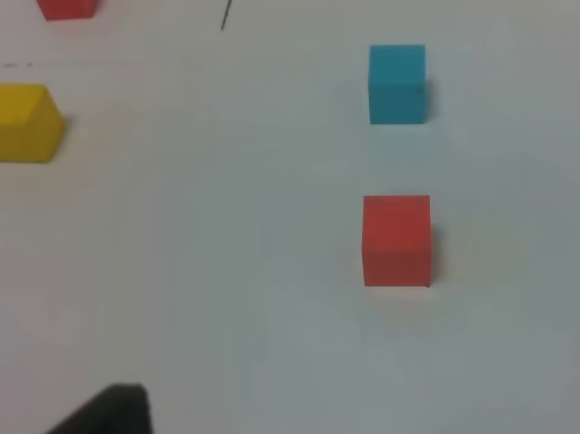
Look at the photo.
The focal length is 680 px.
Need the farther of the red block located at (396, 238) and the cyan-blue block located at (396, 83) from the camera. the cyan-blue block
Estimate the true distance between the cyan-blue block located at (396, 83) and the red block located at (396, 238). 4.9 inches
